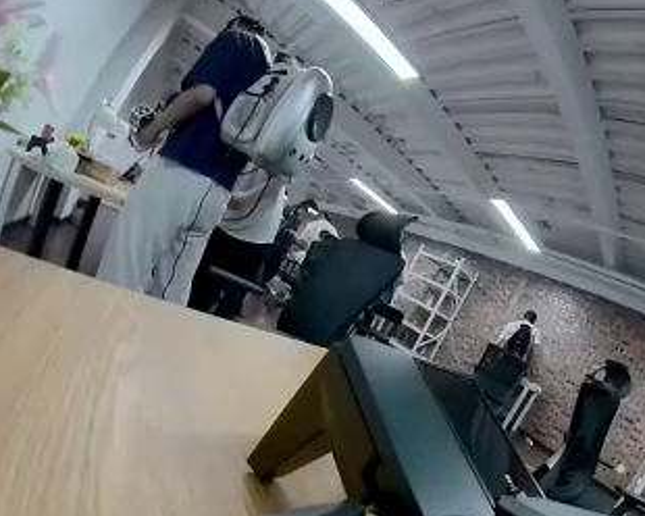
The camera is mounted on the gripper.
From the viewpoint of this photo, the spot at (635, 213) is 238 cm away.
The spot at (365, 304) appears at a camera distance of 105 cm.
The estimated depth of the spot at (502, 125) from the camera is 300 cm.
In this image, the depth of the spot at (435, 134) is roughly 356 cm.
